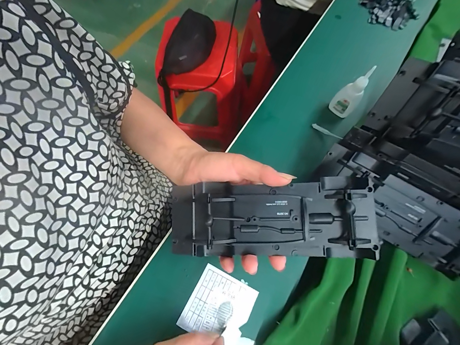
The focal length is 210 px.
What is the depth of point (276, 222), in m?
0.19
